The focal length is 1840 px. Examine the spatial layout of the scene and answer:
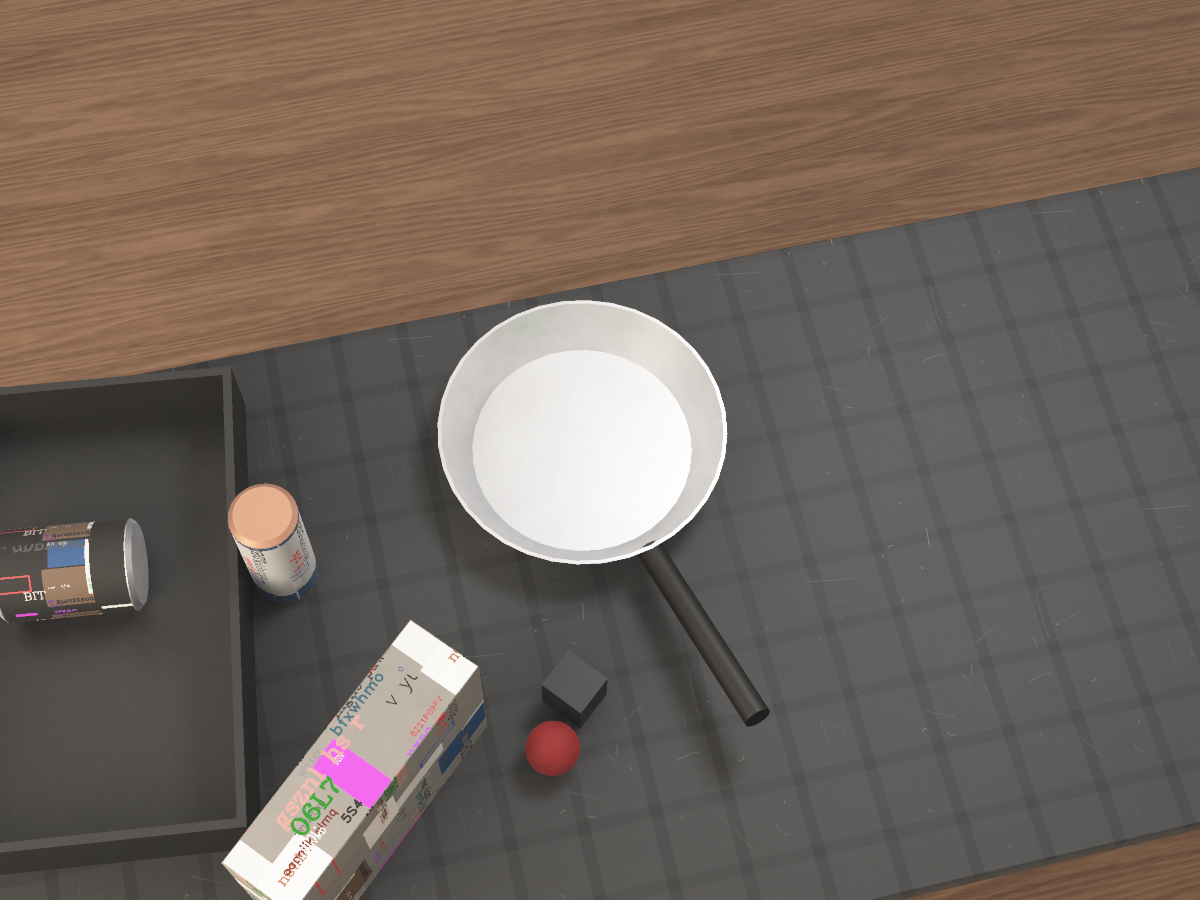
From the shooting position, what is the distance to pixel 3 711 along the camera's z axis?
146.3 cm

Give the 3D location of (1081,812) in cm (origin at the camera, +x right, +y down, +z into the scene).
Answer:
(37.9, 28.5, 144.9)

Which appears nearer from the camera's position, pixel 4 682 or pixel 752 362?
pixel 4 682

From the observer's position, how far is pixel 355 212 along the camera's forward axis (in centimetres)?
248.2

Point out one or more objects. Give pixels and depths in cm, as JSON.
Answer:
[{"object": "ball", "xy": [552, 748], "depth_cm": 141.9}, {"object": "block", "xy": [574, 689], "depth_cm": 143.5}]

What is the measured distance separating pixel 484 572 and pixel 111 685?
1.022ft

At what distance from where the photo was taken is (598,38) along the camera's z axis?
8.541 feet

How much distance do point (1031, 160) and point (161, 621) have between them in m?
1.507

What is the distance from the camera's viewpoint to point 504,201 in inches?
98.16

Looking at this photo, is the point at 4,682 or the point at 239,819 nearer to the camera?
the point at 239,819

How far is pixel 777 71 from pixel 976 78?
0.280m

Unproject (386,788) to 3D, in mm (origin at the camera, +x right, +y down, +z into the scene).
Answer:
(-149, 236, 1284)

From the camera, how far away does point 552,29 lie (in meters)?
2.608

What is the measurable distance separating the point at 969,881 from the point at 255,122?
5.089 feet

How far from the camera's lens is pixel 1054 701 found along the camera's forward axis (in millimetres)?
1485

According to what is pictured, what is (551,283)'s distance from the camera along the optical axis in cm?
244.4

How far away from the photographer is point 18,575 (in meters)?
1.433

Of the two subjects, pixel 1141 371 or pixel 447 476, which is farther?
pixel 1141 371
